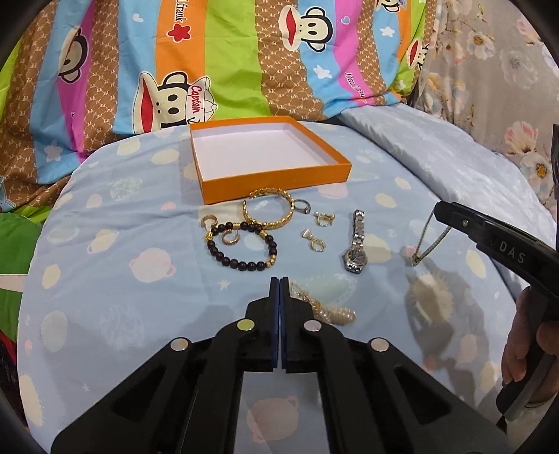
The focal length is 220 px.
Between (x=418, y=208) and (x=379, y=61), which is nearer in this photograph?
(x=418, y=208)

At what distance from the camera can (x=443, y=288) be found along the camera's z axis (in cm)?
18.7

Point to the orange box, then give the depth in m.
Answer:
(276, 181), 0.259 m

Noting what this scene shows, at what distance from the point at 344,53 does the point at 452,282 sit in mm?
762

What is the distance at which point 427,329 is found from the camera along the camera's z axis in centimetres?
15.5

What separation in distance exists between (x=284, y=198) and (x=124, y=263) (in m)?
0.19

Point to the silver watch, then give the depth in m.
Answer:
(355, 252), 0.207 m

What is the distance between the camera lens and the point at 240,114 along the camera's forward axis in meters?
0.48

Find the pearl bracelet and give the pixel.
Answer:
[328,310]

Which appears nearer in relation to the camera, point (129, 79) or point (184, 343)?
point (184, 343)

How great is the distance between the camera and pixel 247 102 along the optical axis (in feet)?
1.56

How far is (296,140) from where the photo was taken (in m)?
0.39

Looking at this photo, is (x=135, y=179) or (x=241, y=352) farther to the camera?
(x=135, y=179)

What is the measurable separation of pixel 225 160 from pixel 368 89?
618 mm

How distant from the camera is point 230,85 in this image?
44.9 cm

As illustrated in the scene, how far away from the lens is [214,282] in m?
0.17

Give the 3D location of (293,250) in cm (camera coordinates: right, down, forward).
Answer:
(1.4, 2.3, 20.8)

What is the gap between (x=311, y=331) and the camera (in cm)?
7.1

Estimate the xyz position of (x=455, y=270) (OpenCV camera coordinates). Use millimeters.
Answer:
(230, 57, 207)

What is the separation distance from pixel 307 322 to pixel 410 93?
120.5cm
